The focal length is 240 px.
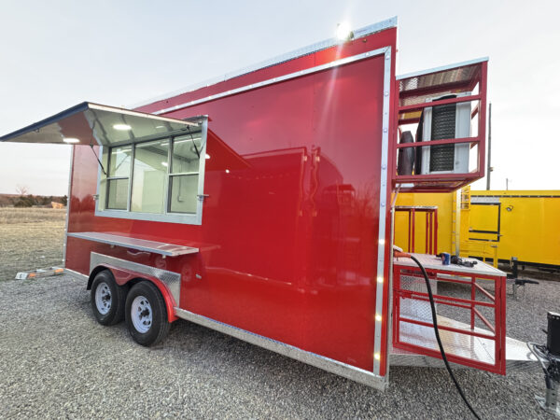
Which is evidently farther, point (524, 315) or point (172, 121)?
point (524, 315)

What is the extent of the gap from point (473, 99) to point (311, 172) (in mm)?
1301

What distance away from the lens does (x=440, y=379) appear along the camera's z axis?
2607 millimetres

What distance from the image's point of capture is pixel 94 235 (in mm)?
3523

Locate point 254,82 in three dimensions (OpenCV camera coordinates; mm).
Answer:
(-270, -1340, 2566)

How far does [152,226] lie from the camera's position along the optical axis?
3311mm

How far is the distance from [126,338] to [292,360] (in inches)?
88.7

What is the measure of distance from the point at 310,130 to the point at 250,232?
1145 mm

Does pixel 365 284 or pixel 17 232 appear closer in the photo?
pixel 365 284

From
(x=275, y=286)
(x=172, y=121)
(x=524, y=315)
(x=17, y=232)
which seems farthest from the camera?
(x=17, y=232)

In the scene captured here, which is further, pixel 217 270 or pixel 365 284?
pixel 217 270

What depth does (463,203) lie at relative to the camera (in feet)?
20.0

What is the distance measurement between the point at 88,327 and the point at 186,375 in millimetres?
2061

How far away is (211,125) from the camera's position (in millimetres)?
2855

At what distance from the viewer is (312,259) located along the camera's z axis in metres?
2.14

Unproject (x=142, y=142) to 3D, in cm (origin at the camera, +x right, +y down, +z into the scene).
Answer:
(-207, -102, 367)

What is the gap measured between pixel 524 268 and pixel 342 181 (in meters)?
9.41

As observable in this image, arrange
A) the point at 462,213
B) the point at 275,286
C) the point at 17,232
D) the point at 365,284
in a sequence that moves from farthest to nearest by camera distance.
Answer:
the point at 17,232
the point at 462,213
the point at 275,286
the point at 365,284

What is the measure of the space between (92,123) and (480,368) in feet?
15.0

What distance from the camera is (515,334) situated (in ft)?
12.2

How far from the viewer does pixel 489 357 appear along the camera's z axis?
6.96 ft

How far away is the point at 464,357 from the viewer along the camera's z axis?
204 centimetres

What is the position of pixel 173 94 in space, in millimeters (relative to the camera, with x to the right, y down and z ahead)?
(-1432, -1544, 3270)
